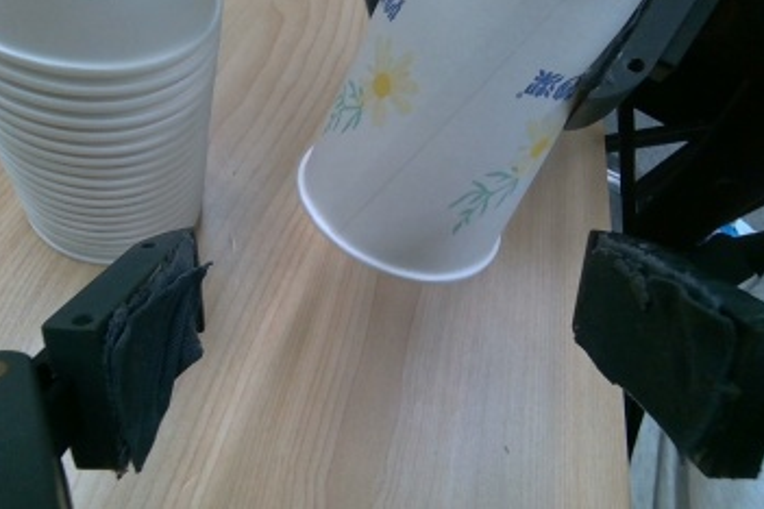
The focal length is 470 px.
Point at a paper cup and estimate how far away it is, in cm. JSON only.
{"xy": [451, 107], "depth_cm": 10.5}
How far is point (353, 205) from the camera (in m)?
0.128
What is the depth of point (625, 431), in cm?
22.7
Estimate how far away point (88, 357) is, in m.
0.064
